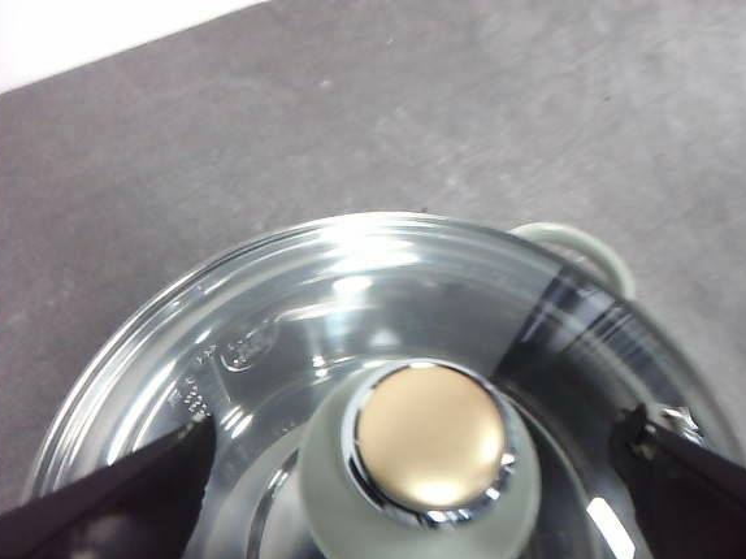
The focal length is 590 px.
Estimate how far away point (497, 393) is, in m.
0.170
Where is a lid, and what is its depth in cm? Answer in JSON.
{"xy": [416, 380], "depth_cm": 16.5}
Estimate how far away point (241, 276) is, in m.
0.236
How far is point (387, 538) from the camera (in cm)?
16.1
